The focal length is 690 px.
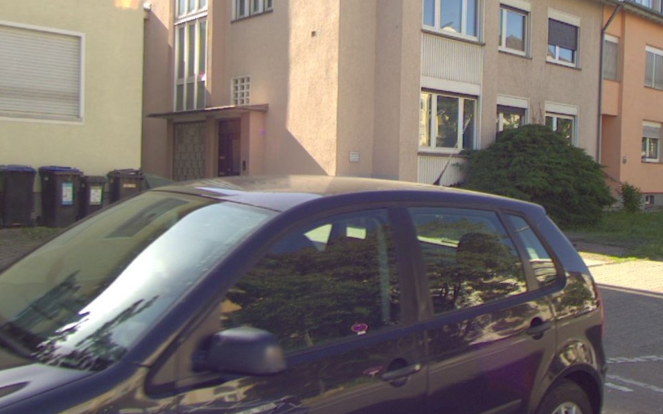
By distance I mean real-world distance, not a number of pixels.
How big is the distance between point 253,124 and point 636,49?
1666 cm

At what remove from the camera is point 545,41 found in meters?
23.1

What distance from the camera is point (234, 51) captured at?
68.4ft

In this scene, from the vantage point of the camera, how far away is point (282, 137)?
19.1m

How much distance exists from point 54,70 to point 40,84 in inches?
14.0

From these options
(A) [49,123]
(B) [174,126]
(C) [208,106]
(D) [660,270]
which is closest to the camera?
(D) [660,270]

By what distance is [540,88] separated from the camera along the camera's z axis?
23.1m

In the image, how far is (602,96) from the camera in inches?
1017

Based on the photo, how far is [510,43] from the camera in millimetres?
23489

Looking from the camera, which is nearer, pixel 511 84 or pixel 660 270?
pixel 660 270

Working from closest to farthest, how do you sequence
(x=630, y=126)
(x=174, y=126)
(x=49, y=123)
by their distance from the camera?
(x=49, y=123) → (x=174, y=126) → (x=630, y=126)

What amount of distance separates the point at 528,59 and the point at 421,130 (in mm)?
4331

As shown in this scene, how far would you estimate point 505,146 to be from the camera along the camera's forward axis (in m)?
19.0

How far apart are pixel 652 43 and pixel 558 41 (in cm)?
695

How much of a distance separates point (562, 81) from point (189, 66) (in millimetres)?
12824

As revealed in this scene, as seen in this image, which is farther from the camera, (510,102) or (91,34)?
(510,102)

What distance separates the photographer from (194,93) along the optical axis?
71.1 feet

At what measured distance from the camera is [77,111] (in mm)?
13088

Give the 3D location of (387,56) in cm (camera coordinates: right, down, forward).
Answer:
(145, -375, 1768)

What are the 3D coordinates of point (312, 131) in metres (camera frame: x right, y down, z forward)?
(-0.49, -1.91, 18.03)

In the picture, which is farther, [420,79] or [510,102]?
[510,102]

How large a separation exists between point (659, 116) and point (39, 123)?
25146mm

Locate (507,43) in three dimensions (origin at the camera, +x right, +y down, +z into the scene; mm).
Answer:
(5621, -5056, 21964)
